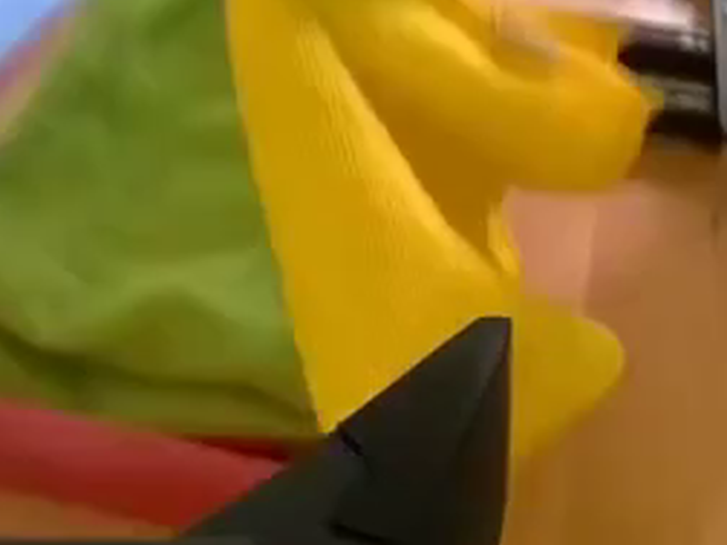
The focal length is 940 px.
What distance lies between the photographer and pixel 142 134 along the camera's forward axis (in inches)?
14.20

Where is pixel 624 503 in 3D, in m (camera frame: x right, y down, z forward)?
(0.093, 0.083, 0.329)

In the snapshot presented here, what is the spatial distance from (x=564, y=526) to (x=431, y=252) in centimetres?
13.9

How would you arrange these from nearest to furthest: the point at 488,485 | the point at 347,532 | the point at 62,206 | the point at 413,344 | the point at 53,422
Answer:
the point at 347,532 → the point at 488,485 → the point at 413,344 → the point at 53,422 → the point at 62,206

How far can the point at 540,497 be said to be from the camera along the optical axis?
33.2 centimetres

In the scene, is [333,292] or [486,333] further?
[333,292]

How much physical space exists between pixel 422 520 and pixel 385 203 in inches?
6.91

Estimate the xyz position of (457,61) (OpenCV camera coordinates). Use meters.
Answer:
(0.028, -0.062, 0.270)

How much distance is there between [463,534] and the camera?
75 mm

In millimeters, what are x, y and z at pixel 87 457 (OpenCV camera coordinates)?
(-77, 53, 296)

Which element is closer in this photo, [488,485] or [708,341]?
[488,485]

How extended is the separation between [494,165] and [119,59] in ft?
0.516

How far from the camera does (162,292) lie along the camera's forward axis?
1.066 feet

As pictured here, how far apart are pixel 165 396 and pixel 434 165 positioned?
0.117 m

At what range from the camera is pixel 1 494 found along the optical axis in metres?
0.340

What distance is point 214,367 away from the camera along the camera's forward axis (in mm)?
317

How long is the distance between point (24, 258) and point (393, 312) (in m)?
0.152

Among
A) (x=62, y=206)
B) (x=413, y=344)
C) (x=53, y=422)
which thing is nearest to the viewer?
(x=413, y=344)

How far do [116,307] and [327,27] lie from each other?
124 mm

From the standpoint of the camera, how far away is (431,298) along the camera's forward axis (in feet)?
0.769

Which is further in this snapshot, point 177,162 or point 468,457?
point 177,162

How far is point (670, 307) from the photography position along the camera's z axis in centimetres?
38.7

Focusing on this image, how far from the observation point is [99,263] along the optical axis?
0.336 meters
